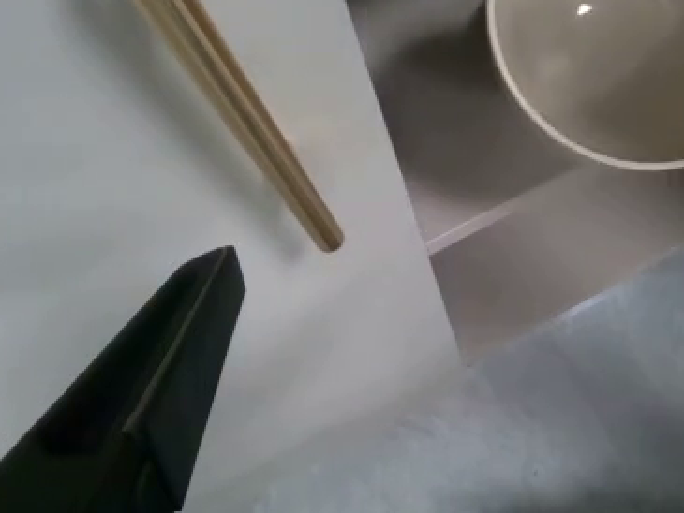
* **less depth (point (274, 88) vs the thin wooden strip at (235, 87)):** thin wooden strip at (235, 87)
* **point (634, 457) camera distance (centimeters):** 69
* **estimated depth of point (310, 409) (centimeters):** 54
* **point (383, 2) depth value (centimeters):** 46
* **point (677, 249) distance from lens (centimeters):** 69
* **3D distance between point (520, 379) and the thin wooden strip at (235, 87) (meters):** 0.66
